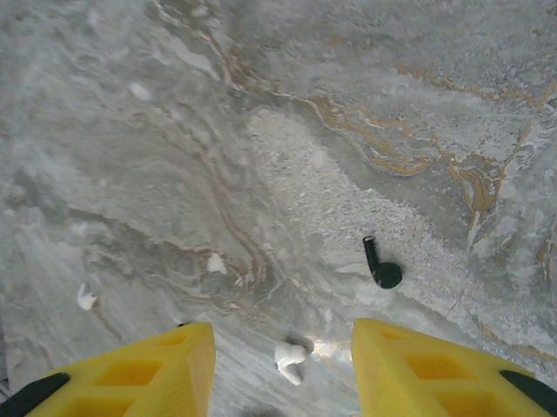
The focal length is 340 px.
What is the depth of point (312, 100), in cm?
22.1
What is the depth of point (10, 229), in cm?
52.9
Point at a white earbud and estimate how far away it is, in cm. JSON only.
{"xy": [290, 359], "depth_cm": 23.9}
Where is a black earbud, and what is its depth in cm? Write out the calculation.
Position in the image: (380, 268)
Edge pixels: (363, 248), (397, 284)
Size in pixels = √((397 - 363)² + (284 - 248)²) = 50 px
Real size ≈ 2.8 cm
Depth = focal length × real size / size in pixels = 340 × 2.8 / 50 = 19.0 cm
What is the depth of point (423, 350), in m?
0.072
